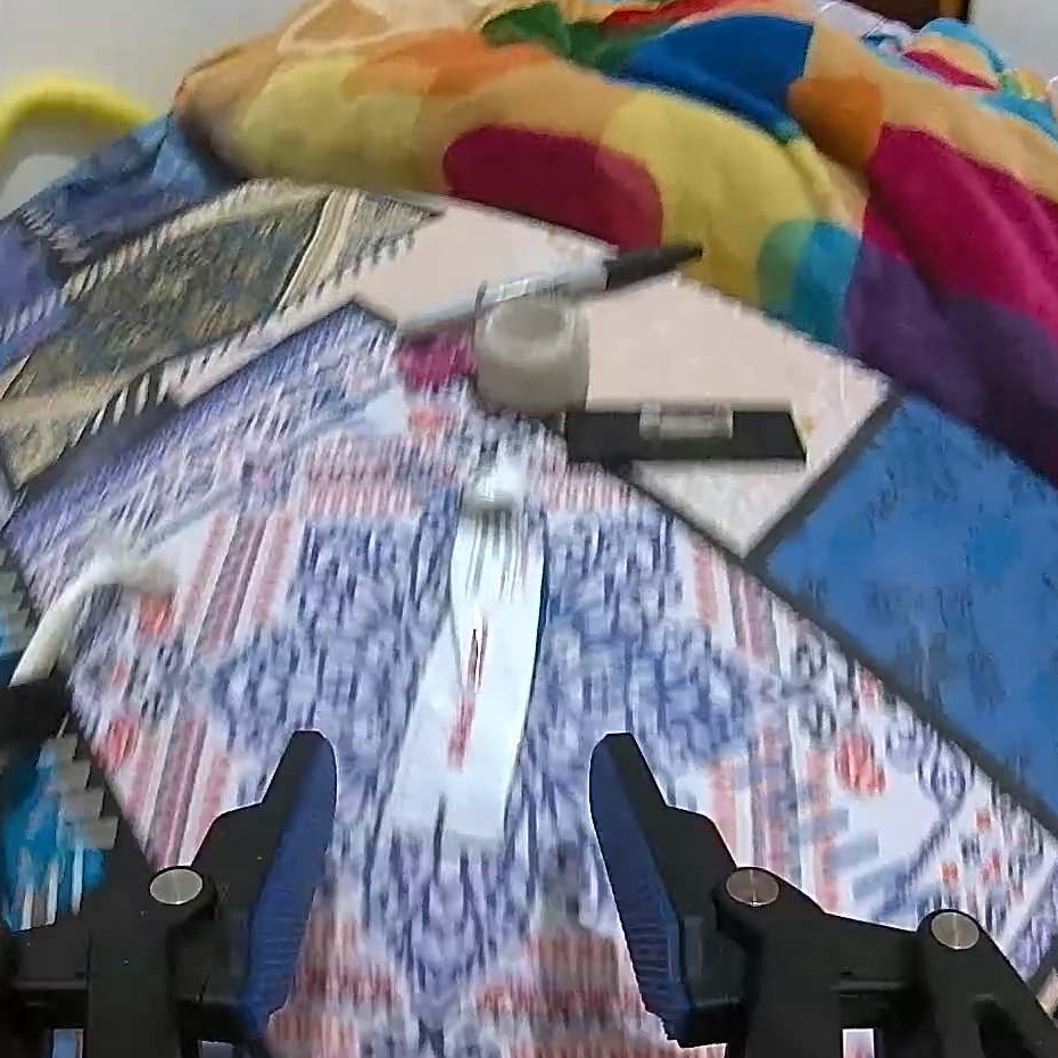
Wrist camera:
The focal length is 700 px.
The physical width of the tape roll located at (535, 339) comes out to 3.5 centimetres.
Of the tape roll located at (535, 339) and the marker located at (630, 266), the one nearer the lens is the tape roll.
